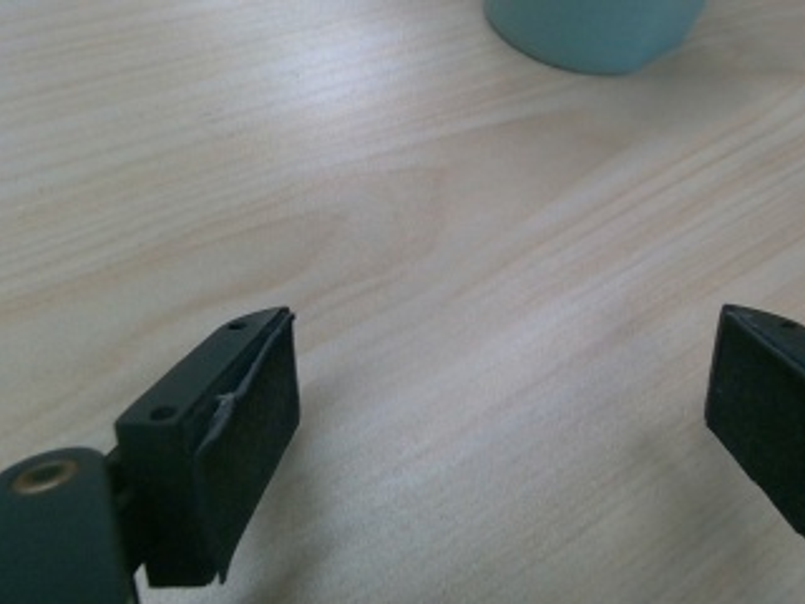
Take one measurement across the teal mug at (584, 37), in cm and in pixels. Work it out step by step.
True size ≈ 6.1 cm
Edges: (499, 37), (685, 37)
Size in pixels = 685 - 499 = 186 px
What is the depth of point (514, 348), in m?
0.12
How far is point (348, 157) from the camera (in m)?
0.15
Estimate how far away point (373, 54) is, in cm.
17.0
